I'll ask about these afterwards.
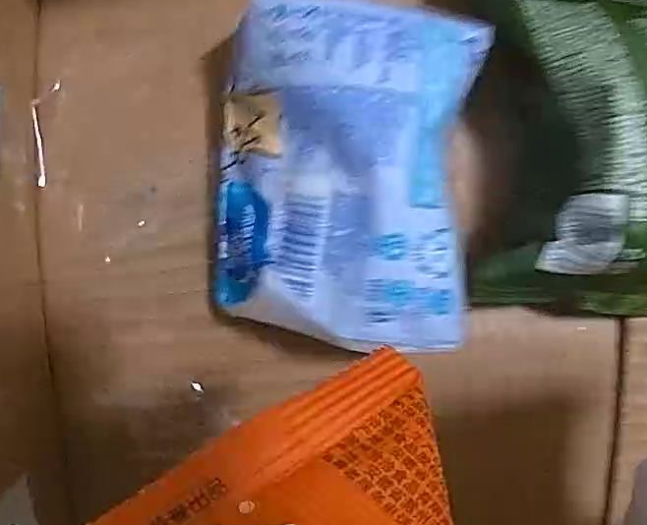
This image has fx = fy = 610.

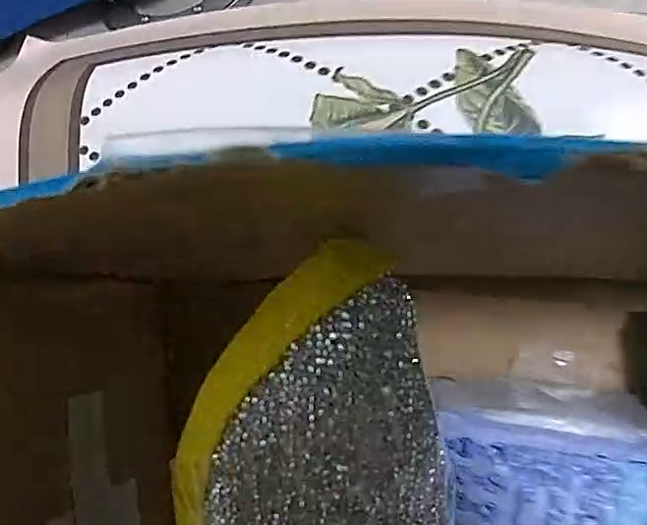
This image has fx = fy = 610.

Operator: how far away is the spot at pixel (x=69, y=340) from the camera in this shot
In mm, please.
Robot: 112 millimetres
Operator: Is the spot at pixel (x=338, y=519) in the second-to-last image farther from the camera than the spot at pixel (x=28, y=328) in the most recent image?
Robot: nope
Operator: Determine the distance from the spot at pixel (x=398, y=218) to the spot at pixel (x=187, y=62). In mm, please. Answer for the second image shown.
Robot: 132 millimetres
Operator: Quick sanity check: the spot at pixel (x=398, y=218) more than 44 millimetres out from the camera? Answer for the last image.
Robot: yep
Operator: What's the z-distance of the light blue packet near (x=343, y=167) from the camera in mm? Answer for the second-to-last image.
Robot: 147 millimetres
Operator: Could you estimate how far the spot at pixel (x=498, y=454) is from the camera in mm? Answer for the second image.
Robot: 115 millimetres
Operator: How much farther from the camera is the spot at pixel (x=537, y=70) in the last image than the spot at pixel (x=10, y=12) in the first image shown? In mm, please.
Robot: 24 millimetres
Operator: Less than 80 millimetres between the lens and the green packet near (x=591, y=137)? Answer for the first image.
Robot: nope
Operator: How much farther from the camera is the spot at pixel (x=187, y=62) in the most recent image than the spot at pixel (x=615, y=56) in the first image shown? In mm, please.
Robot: 34 millimetres
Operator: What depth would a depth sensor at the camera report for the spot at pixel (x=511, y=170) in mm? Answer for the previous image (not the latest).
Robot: 190 millimetres
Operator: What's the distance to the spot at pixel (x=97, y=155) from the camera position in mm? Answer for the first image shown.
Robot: 175 millimetres
